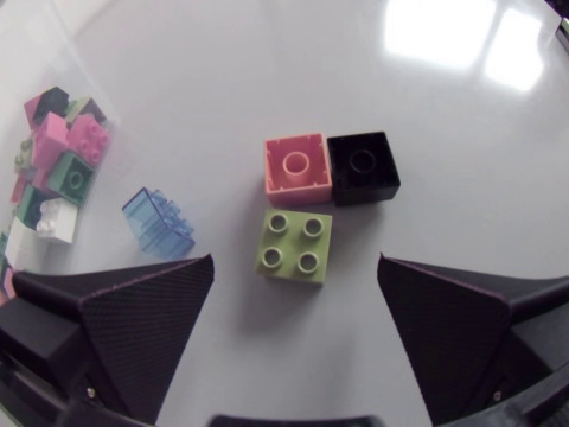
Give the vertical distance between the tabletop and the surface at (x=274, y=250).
0.022 metres
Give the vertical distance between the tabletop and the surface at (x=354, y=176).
0.021 metres
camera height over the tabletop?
0.138 metres
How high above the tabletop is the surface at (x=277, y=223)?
0.020 metres
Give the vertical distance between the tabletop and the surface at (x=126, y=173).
0.000 metres
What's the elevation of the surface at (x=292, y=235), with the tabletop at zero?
0.020 metres
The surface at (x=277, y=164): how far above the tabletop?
0.018 metres
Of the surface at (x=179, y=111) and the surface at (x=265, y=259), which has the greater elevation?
the surface at (x=265, y=259)
